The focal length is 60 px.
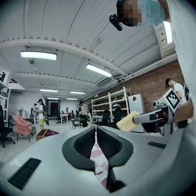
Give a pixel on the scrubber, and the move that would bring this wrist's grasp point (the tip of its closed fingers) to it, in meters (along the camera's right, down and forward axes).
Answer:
[128, 122], offset (0.104, 0.032, 0.076)

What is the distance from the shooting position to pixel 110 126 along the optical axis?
2111 mm

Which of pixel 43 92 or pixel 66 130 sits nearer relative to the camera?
pixel 66 130

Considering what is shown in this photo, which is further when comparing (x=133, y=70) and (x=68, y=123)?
(x=68, y=123)

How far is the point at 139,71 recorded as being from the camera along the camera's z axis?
2175 millimetres

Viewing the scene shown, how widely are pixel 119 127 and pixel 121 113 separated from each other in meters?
2.43

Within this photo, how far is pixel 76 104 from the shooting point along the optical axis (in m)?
5.91

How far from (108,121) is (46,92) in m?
5.64

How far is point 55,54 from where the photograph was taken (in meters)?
1.13

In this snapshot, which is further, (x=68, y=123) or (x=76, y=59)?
(x=68, y=123)

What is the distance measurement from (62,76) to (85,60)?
1.58 meters

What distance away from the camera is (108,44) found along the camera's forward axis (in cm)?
141.0

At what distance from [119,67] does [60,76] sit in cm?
309.8

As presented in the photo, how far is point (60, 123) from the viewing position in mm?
4063

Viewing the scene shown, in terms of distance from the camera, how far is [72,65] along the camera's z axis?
209.0 centimetres

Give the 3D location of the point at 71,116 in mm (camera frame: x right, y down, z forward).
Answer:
(-2612, 1878, 5219)

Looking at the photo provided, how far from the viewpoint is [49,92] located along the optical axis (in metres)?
4.28

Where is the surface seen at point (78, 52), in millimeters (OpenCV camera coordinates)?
(-573, -1362, 1394)
